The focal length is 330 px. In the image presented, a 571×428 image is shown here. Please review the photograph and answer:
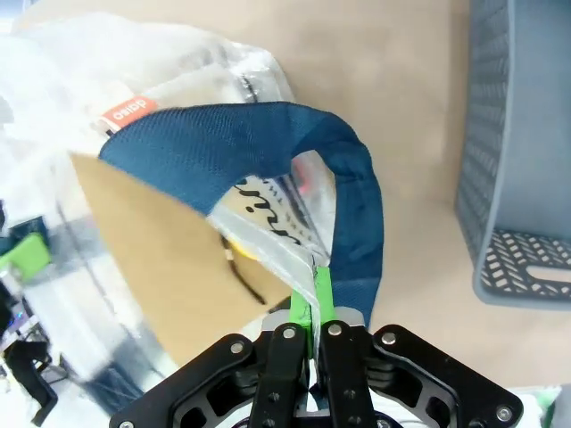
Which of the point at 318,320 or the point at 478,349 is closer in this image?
the point at 318,320

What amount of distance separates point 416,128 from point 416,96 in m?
0.03

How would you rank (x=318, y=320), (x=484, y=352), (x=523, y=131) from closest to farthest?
(x=318, y=320) → (x=523, y=131) → (x=484, y=352)

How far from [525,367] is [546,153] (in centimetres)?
26.4

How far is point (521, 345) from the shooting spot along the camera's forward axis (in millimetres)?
294

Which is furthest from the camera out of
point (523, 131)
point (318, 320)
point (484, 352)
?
point (484, 352)

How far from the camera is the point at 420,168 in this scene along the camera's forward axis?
288 mm

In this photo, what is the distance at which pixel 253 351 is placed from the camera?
3.96 inches

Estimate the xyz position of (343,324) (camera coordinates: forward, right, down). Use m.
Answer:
(0.107, 0.022, 0.035)

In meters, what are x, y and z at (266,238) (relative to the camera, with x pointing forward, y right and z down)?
(0.136, -0.006, 0.006)

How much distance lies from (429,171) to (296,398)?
26.6 centimetres

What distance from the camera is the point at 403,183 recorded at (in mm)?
298

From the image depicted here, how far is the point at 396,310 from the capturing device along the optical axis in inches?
13.41

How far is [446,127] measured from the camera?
266mm

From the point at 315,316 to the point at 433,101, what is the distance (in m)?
0.24

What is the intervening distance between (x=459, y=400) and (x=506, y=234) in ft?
0.81

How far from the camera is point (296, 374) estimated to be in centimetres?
8.7

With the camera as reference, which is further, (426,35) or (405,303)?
(405,303)

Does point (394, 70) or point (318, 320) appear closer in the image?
point (318, 320)

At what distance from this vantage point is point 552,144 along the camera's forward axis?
8.64 inches

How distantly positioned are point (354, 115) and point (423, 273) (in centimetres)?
17.6

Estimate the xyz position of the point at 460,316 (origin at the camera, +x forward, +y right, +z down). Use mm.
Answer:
(315, 201, 103)

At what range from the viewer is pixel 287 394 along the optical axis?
0.08m
